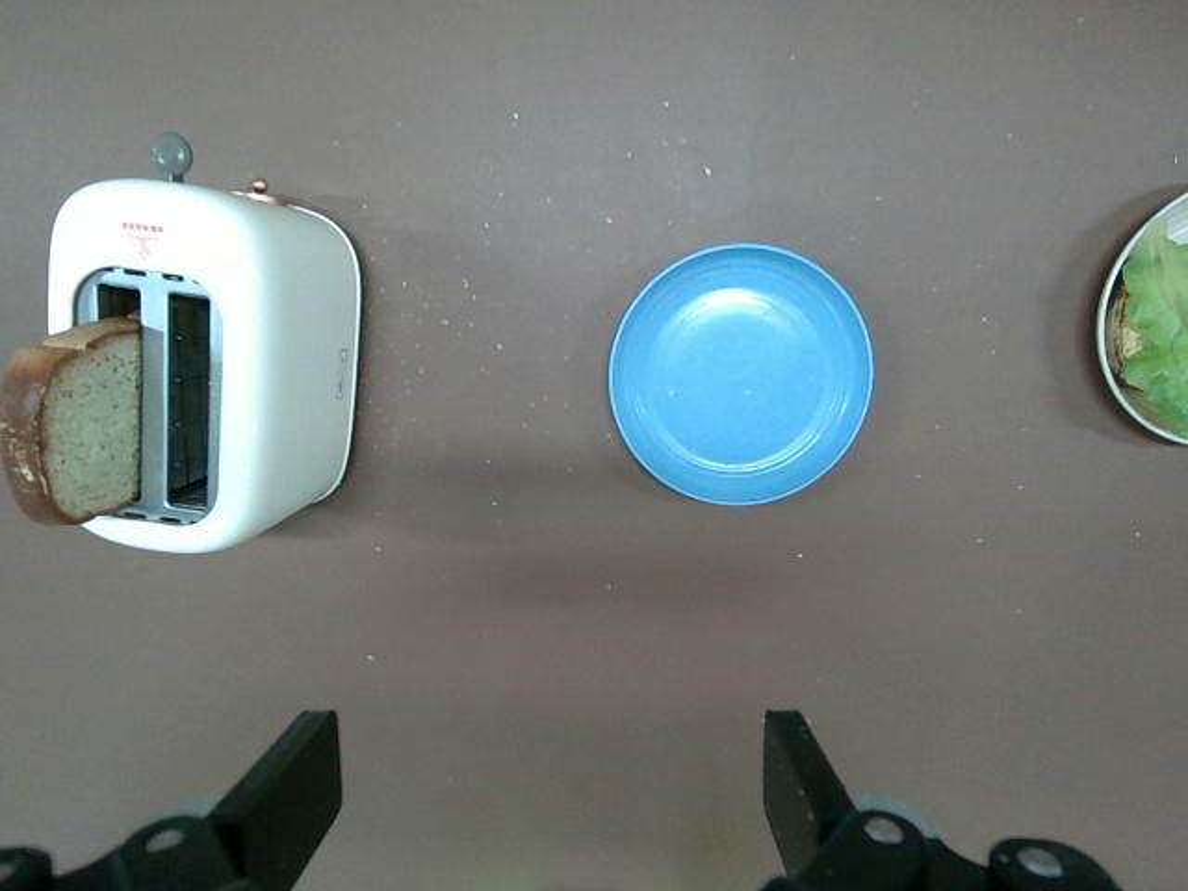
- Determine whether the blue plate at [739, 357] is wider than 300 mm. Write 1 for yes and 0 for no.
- 0
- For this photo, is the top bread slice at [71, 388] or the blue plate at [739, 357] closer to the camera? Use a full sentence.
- Of the blue plate at [739, 357] and the top bread slice at [71, 388], the one nearer the lens is the top bread slice.
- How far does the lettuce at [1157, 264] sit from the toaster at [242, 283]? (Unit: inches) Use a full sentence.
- The toaster at [242, 283] and the lettuce at [1157, 264] are 24.2 in apart.
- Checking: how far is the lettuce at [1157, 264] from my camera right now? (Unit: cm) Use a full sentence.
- The z-distance from the camera to the lettuce at [1157, 264] is 51.0 cm.
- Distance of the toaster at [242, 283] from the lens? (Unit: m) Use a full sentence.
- From where the picture was taken, the toaster at [242, 283] is about 0.409 m away.
